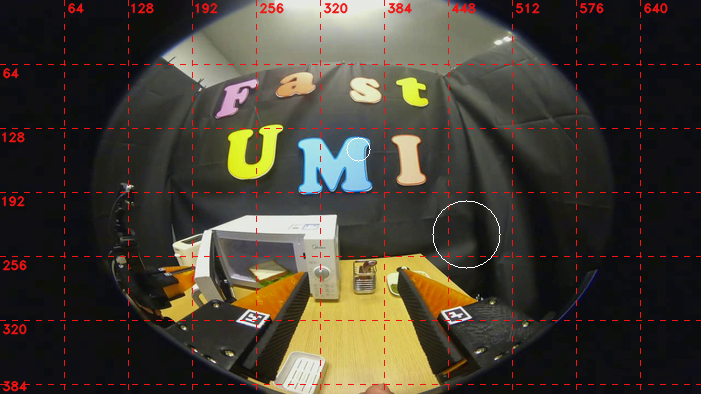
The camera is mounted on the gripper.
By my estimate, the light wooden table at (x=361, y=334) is 301 millimetres from the camera.
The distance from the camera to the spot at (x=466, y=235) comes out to 825 millimetres.
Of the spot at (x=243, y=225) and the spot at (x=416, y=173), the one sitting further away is the spot at (x=416, y=173).
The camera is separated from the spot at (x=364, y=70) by 830 millimetres.
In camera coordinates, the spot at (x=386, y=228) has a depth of 854 millimetres.
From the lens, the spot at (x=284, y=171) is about 809 millimetres away.
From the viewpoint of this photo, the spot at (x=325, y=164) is 828 millimetres away.
